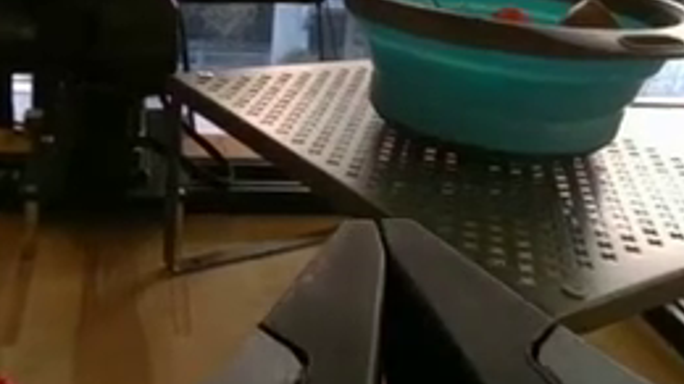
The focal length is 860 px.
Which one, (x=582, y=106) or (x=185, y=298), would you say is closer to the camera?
(x=582, y=106)

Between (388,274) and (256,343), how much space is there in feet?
0.07

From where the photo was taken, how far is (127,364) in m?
0.48

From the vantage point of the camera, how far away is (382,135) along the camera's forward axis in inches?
18.17

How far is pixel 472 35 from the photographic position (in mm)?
392

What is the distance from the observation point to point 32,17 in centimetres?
92.4

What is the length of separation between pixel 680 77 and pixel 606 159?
3601 millimetres

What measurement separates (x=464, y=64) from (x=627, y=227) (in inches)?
4.09

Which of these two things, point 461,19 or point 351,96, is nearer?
point 461,19

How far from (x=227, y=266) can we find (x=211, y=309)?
55 millimetres

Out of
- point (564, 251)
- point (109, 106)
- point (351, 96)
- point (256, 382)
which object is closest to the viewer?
point (256, 382)

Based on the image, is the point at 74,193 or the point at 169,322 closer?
the point at 169,322

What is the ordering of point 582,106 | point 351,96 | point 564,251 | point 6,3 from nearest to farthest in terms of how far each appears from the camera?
1. point 564,251
2. point 582,106
3. point 351,96
4. point 6,3

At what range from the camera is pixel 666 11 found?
1.574 feet

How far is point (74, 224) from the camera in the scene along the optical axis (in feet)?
2.08

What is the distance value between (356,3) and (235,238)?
0.27 meters

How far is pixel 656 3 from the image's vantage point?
0.49 meters

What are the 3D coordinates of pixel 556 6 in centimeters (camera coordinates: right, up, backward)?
(13.9, 12.1, -54.8)

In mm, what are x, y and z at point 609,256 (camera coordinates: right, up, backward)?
(110, -26, -359)

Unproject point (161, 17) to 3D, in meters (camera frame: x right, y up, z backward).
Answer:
(-0.131, 0.128, -0.607)

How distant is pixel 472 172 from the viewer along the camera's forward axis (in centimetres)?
42.8

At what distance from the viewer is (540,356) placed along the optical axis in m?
0.07

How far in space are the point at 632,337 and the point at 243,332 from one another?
255mm
